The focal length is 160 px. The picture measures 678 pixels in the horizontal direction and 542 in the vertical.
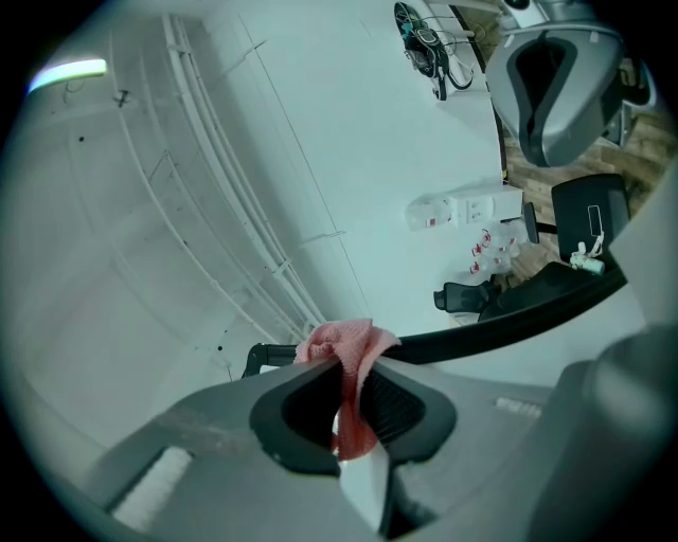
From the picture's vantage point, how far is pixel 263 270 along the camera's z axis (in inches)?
90.71

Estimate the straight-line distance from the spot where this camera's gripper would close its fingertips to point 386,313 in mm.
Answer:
2810

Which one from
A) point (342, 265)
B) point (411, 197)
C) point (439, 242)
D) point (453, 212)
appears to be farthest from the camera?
point (342, 265)

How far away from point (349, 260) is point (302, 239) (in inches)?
27.46

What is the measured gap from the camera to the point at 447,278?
204.7 centimetres

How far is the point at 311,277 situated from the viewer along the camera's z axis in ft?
8.16

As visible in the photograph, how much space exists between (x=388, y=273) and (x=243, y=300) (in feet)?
7.04

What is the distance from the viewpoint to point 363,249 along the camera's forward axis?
2037 mm

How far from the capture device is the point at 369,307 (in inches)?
106.81

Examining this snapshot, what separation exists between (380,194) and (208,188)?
6.965ft

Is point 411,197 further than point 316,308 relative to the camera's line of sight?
No

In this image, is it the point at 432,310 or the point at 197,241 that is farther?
the point at 432,310

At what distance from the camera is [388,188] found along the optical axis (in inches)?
60.88

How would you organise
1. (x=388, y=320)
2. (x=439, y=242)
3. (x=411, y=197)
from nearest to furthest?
(x=411, y=197), (x=439, y=242), (x=388, y=320)

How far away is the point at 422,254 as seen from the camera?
1927mm

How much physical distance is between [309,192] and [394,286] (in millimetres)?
1729

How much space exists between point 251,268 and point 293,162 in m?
1.52

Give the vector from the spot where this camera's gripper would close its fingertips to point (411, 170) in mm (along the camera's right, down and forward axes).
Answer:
(700, -1126, 1281)

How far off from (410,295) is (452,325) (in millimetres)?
1058

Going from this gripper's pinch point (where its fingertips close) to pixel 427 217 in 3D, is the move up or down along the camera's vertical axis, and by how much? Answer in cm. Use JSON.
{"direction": "up", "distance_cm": 63.8}

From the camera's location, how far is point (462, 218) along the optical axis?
1330mm

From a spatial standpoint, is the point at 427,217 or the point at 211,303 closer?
the point at 427,217

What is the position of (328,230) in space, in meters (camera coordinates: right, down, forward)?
(-0.167, -0.569, 1.953)

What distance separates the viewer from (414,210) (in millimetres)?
1491

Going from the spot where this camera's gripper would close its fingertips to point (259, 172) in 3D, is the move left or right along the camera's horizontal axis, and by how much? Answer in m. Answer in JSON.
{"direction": "left", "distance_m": 0.999}

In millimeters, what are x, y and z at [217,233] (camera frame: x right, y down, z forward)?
(-1397, -474, 1499)

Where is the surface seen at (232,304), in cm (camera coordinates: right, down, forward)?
(-106.7, 28.1, 136.6)
